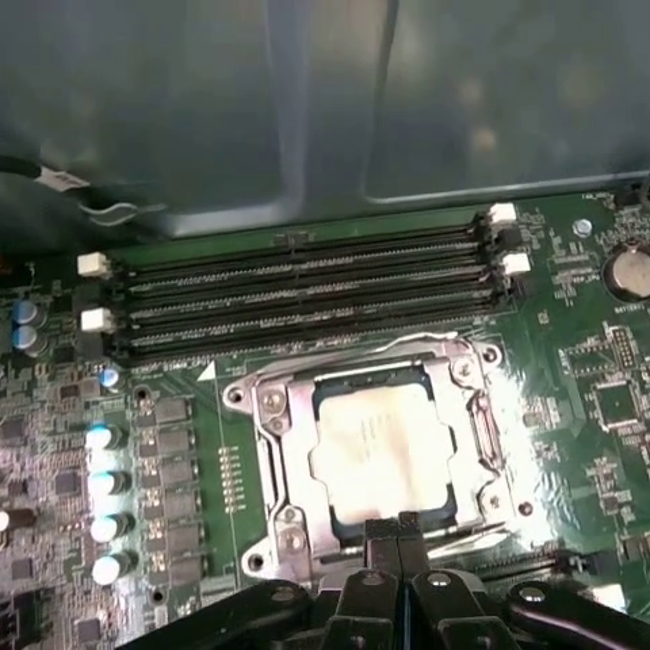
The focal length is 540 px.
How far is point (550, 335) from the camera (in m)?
0.208
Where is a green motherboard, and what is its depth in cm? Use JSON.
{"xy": [611, 409], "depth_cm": 20.2}
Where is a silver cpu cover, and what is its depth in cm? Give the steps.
Position in the image: (382, 432)
Edge pixels: (262, 477), (497, 431)
Size in the image = sqrt((497 - 262)^2 + (477 - 431)^2) = 239 px
Actual size: about 8.3 cm
Depth = focal length * actual size / size in the image = 540 * 8.3 / 239 = 18.8 cm
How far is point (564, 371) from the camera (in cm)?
20.4
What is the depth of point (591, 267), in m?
0.217
